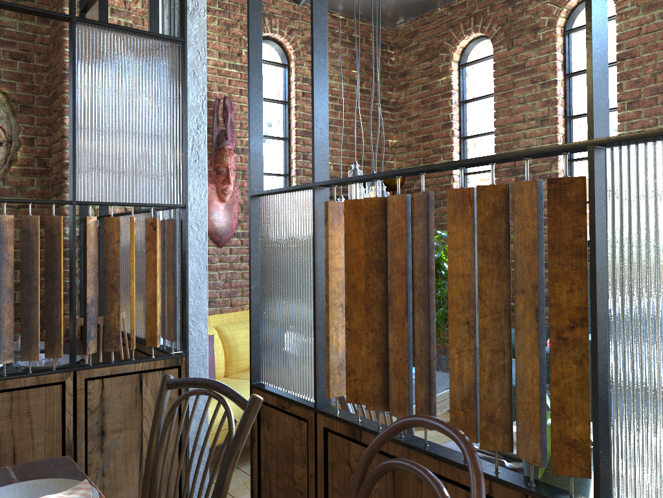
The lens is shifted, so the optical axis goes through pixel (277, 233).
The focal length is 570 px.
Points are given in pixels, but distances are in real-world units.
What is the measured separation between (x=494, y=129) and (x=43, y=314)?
3591mm

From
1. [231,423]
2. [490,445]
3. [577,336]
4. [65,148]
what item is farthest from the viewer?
[65,148]

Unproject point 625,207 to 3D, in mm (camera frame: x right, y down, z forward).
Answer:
(547, -42, 896)

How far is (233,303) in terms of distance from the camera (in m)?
4.42

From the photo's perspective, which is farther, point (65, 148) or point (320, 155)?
point (65, 148)

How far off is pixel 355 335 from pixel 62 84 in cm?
273

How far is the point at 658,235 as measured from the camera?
86 centimetres

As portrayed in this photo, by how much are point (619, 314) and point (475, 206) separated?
0.32 meters

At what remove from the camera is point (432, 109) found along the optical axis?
16.5 ft

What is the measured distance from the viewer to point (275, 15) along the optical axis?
469 centimetres

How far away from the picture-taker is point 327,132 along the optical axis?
154cm

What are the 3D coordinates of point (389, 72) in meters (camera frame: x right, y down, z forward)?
(1.06, -1.53, 5.41)

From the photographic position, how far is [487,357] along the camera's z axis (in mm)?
1077

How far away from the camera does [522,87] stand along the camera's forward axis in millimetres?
4326

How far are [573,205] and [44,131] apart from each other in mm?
3422

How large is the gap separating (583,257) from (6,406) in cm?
179

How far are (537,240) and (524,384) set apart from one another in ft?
0.85

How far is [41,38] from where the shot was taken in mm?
3667

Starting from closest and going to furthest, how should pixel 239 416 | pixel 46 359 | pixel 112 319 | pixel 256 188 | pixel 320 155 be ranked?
pixel 320 155 → pixel 256 188 → pixel 112 319 → pixel 46 359 → pixel 239 416

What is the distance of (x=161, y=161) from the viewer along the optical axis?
2243 millimetres

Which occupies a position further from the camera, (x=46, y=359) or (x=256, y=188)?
(x=46, y=359)

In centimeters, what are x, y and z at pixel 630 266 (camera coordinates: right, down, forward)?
(55, 5, 89)

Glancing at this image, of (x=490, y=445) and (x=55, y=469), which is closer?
(x=490, y=445)
